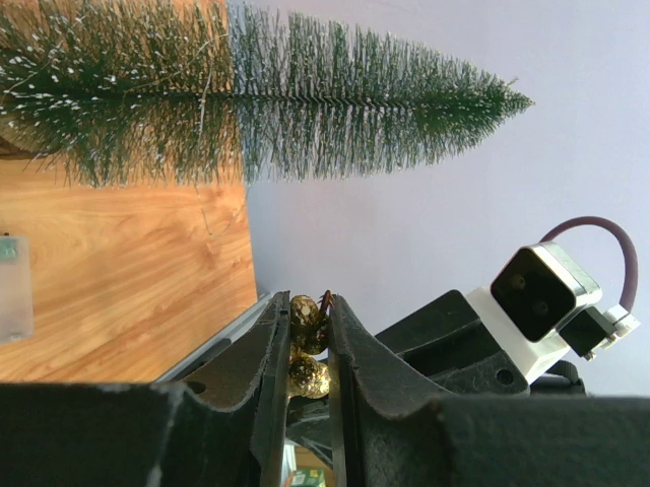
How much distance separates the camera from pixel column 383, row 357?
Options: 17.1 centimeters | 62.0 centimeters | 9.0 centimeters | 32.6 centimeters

9.0 centimeters

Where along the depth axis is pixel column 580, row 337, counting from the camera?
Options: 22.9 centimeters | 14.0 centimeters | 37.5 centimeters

22.9 centimeters

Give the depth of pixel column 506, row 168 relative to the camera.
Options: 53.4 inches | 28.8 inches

28.8 inches

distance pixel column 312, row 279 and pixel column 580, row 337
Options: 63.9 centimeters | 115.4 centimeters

63.9 centimeters

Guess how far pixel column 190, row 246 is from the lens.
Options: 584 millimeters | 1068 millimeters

584 millimeters

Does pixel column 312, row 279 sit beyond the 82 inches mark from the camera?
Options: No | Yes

No

